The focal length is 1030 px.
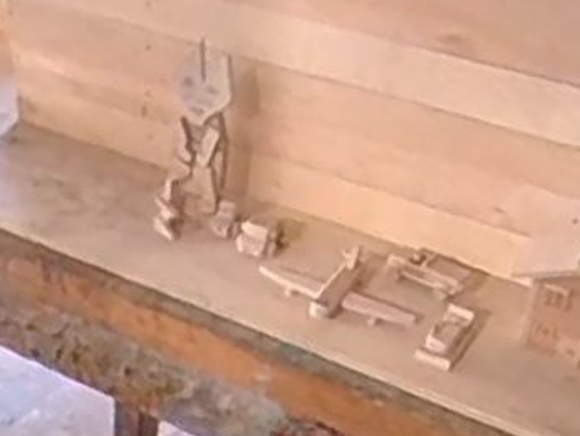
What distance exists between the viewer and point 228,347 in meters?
1.13

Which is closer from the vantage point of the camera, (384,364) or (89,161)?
(384,364)

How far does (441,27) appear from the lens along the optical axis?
46.58 inches

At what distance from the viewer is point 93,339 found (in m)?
1.28

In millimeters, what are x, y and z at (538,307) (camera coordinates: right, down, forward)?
(270, 97, 1110)

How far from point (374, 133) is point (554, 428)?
44.6 centimetres

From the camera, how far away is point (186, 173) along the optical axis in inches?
52.40

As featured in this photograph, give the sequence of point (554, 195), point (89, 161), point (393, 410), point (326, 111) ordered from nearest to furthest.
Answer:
point (393, 410)
point (554, 195)
point (326, 111)
point (89, 161)

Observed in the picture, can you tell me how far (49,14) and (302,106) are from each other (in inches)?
16.40

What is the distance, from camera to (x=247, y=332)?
1.14 m

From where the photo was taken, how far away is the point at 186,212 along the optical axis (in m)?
1.34

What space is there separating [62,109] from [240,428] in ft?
1.91

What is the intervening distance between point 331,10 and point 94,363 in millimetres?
528

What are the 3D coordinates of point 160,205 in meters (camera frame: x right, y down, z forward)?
(-0.161, -0.015, 1.283)

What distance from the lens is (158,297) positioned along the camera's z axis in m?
1.19

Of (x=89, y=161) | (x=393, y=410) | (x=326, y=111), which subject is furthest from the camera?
(x=89, y=161)

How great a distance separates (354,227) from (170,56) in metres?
0.36

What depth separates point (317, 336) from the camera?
111.6 centimetres

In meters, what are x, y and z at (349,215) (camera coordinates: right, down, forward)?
(0.076, -0.003, 1.310)

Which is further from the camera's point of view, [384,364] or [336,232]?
[336,232]

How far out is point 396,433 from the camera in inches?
41.41

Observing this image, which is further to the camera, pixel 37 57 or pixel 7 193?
pixel 37 57

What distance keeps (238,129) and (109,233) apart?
0.777 feet
